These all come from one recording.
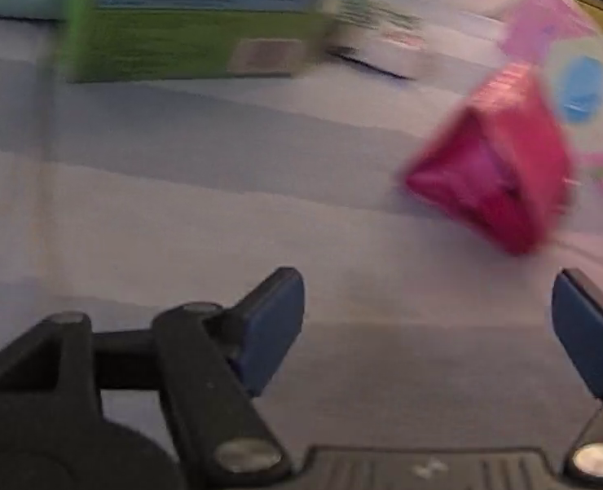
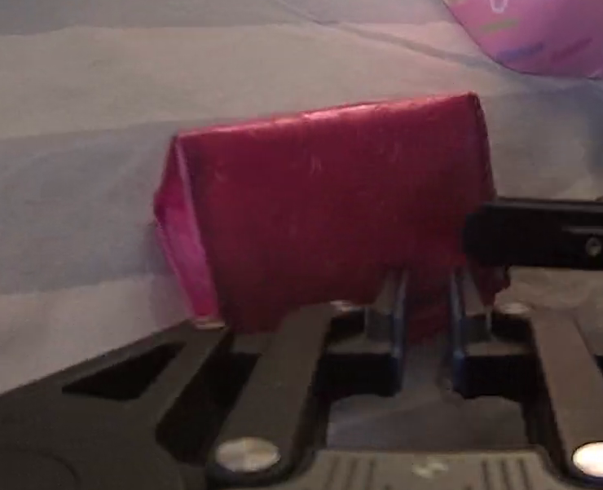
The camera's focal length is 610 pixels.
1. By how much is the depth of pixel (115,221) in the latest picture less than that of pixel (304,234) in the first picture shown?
0.049 meters.
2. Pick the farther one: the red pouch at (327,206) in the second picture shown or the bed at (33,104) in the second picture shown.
The bed.
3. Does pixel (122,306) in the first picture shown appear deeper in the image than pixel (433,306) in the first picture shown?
No.
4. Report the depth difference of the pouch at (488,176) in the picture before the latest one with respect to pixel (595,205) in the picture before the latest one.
About -0.068 meters.
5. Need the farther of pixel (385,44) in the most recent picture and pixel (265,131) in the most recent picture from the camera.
Pixel (385,44) in the most recent picture.
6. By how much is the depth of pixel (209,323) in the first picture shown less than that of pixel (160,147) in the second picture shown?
0.103 meters.
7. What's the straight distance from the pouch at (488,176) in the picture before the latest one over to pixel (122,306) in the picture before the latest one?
About 0.159 meters.
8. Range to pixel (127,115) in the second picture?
About 0.212 meters.
